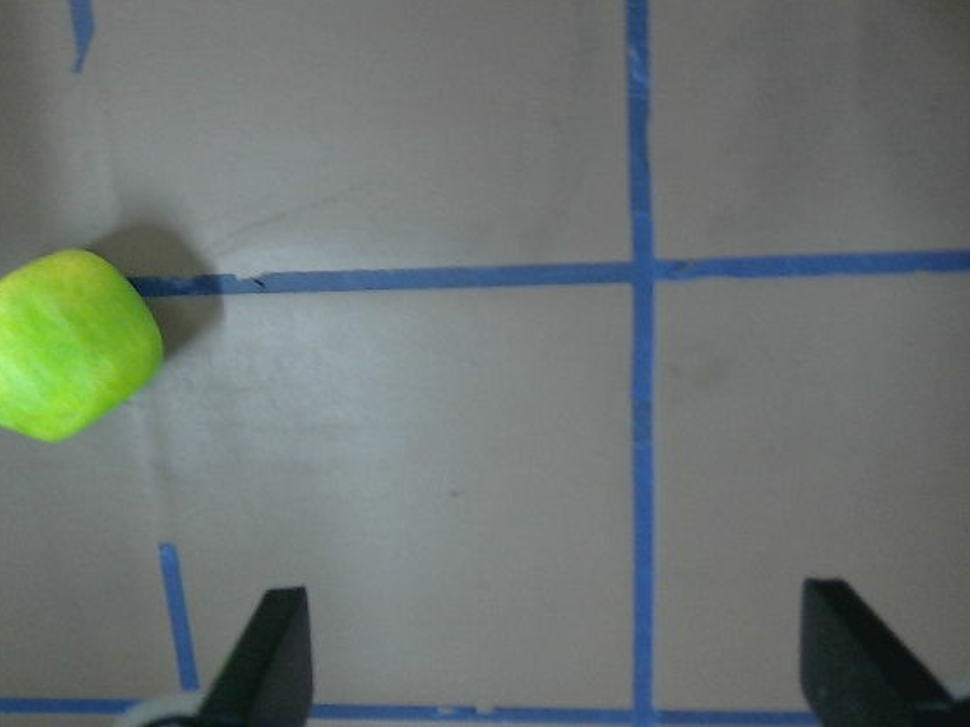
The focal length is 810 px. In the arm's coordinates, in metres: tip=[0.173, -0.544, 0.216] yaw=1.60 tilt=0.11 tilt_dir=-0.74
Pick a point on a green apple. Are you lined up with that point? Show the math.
Green apple: at (58, 344)
Going straight down, the gripper lands at: (552, 345)
Gap right in the picture ≈ -0.199 m
Gap up in the picture ≈ 0.017 m
Picture right, in the arm's axes = (cos(yaw), sin(yaw)) = (cos(1.60), sin(1.60)) = (-0.029, 1.000)
Picture up, in the arm's axes = (-sin(yaw), cos(yaw)) = (-1.000, -0.029)
Move = gap right * picture right + gap up * picture up = -0.199 * (-0.029, 1.000) + 0.017 * (-1.000, -0.029) = (-0.011, -0.199) m
New position = tip + move = (0.173, -0.544) + (-0.011, -0.199) = (0.162, -0.743) m
Length of the move = sqrt((-0.011)^2 + (-0.199)^2) = 0.199 m
Lined up (within 0.02 m)? 0.199 >= 0.02, so no
